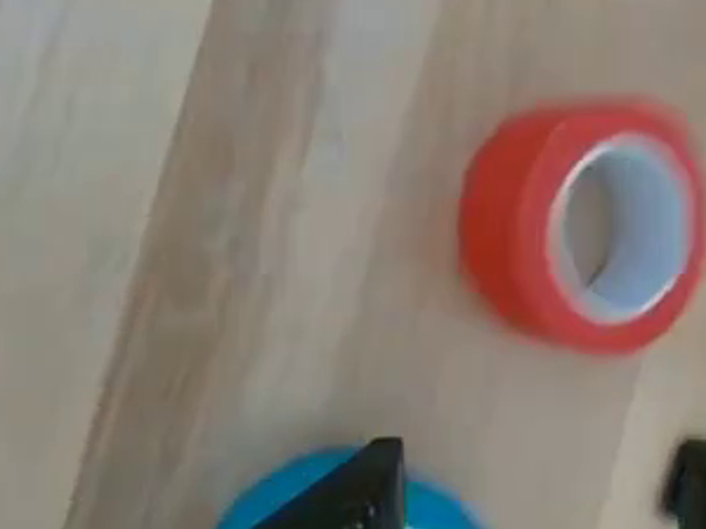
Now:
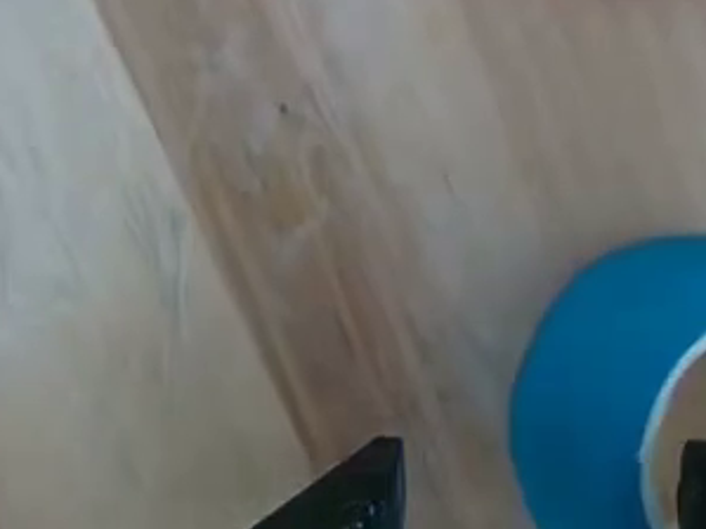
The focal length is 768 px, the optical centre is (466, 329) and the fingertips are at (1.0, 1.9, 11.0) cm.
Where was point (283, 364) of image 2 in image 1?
[120, 371]
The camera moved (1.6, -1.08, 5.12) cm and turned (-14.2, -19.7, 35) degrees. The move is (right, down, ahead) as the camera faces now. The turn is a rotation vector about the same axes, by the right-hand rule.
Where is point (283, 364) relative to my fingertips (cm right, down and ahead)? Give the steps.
In image 1: (120, 371)
Lens distortion: small
Corrected for the turn = (120, 371) rotated by (14.2, 19.7, -35) degrees = (416, 294)
Parallax in x = 416 - 283 = 133 px
Pixels from centre = 416 - 466 = -50 px
Depth = (focal length * move right - pixels from centre * move ahead) / parallax = (768 * 1.6 - (-50) * 5.12) / 133 = (1228.8 - (-256)) / 133 = 1484.8 / 133 = 11.2 cm
Right of the camera = (x - centre x) * depth / focal length = (283 - 466) * 11.2 / 768 = -2.7 cm
Down from the camera = (y - centre y) * depth / focal length = (364 - 329) * 11.2 / 768 = 0.5 cm
From the fingertips = (right, down, depth) - fingertips = (-2.7, 0.5, 11.2) - (1.0, 1.9, 11.0) = (-3.7, -1.4, 0.2) cm
Would closing now pinch that exact spot? maybe
